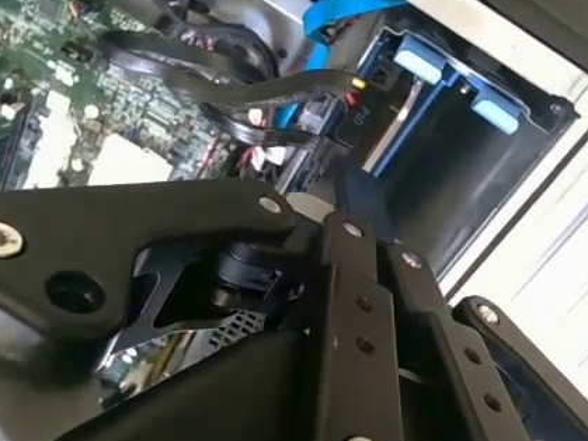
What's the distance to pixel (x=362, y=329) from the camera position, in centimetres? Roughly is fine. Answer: 9 cm
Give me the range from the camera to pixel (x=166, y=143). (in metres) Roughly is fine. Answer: 0.36 m
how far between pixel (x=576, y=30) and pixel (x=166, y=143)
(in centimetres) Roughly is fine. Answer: 26 cm
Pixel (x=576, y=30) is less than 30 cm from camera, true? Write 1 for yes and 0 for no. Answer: 1
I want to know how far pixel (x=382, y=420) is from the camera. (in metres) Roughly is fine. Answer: 0.07 m
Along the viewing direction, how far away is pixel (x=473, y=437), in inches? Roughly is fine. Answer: 3 in
